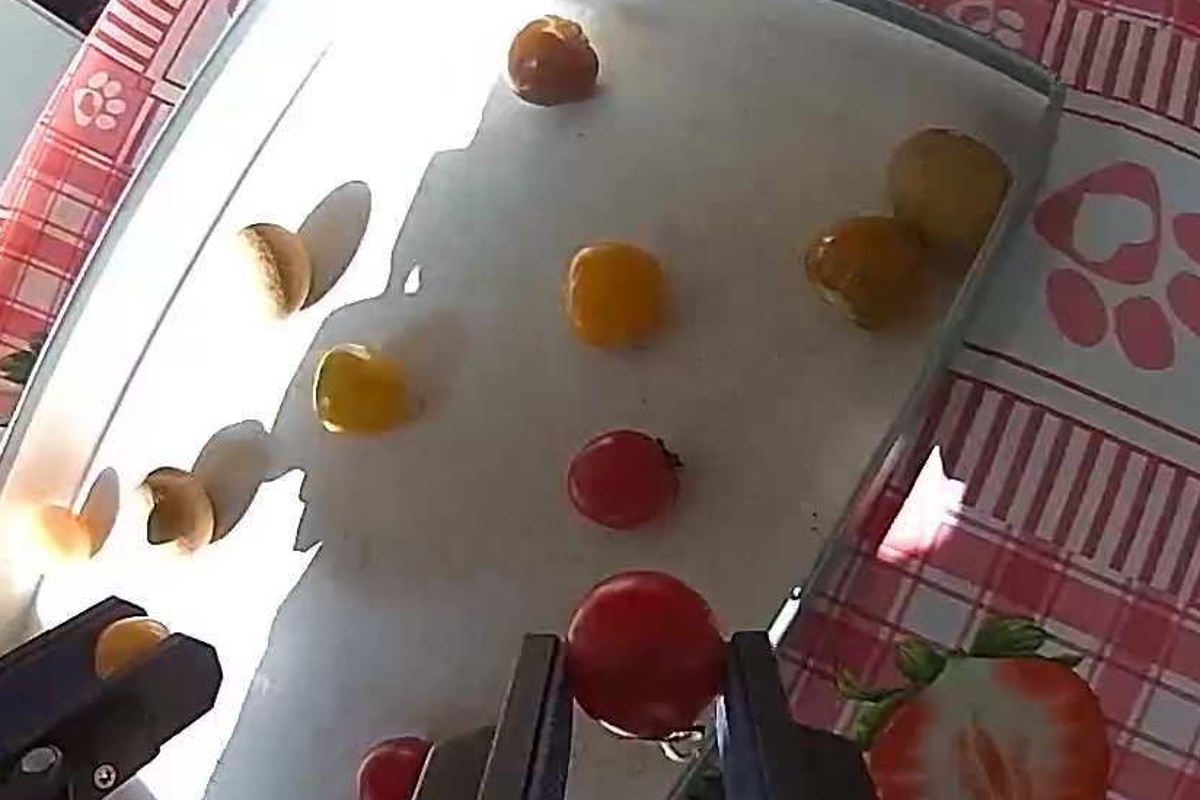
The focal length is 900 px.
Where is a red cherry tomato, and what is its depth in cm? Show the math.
Position in the image: (641, 643)
Opposite edges: (645, 571), (645, 738)
Apparent size = 738 − 571 = 167 px
Actual size ≈ 2.3 cm
Depth = focal length × actual size ÷ apparent size = 900 × 2.3 ÷ 167 = 12.4 cm
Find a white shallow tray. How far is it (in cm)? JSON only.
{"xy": [382, 577], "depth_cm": 20.2}
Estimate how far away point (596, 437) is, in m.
0.192
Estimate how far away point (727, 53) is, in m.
0.199
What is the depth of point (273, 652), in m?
0.209
